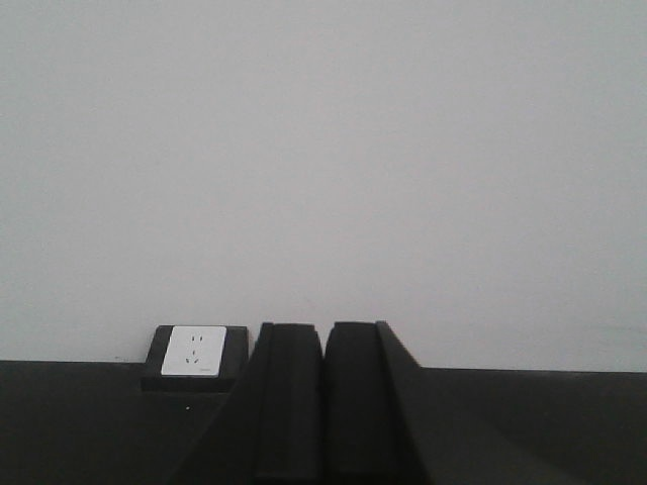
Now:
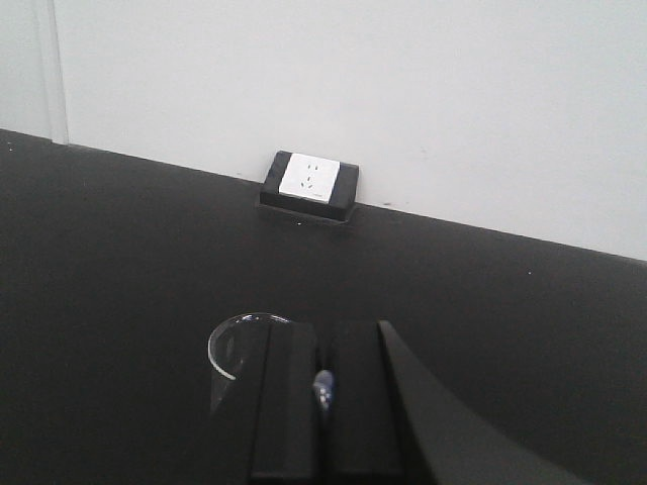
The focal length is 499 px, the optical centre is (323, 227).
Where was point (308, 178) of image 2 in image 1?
[193, 351]
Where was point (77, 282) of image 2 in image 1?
out of view
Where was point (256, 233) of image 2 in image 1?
[136, 434]
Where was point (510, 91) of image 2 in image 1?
[374, 237]
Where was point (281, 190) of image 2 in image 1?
[164, 372]
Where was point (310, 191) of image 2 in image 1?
[197, 366]
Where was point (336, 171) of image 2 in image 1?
[222, 338]
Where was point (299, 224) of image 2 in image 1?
[187, 409]
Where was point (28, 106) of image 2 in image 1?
out of view
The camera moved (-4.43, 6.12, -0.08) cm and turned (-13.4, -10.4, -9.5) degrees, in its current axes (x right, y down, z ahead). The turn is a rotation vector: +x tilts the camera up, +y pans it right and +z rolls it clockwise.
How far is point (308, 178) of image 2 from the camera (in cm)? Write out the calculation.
In image 1: (193, 351)
Lens distortion: small
Corrected for the turn = (193, 351) rotated by (13.4, 10.4, 9.5) degrees = (280, 216)
Shift in y = 216 - 178 = 38 px
Pixels from centre = 216 - 227 = -11 px
Depth = (focal length * move down - pixels from centre * move ahead) / shift = (499 * 6.12 - (-11) * (-0.08)) / 38 = (3053.88 - 0.88) / 38 = 3053 / 38 = 80.3 cm
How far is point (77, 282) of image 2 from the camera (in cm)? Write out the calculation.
In image 1: out of view, so can't triangulate
Depth by eye ~ 54.8 cm
